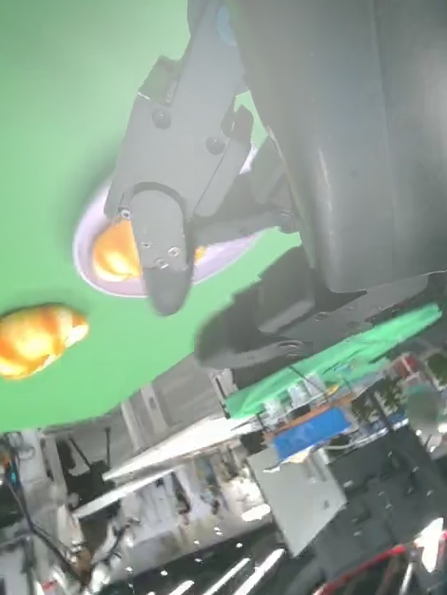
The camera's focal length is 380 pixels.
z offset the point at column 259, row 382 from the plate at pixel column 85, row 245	31.4 inches
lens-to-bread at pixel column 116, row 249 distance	11.9 inches
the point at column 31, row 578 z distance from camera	82.6 inches
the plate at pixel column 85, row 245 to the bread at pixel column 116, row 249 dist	1.0 inches
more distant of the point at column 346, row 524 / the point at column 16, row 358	the point at column 346, row 524
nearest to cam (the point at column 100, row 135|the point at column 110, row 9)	the point at column 110, row 9
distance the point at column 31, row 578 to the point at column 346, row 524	71.9 inches
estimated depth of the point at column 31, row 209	11.0 inches
